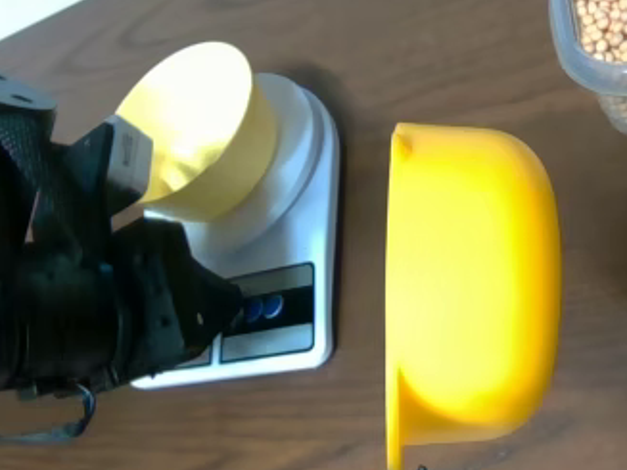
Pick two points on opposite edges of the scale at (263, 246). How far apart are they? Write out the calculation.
Actual size ≈ 19.2 cm
Edges: (231, 376), (311, 94)
Apparent size = √((311 - 231)² + (376 - 94)²) = 293 px
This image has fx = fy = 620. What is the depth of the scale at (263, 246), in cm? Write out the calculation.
Distance = focal length · actual size / apparent size = 620 · 19.2 / 293 = 40.6 cm
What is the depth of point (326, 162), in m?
0.400
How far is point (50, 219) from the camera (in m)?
0.267
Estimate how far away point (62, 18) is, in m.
0.695
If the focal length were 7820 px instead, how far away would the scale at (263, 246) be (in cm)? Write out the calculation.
Distance = focal length · actual size / apparent size = 7820 · 19.2 / 293 = 512.4 cm
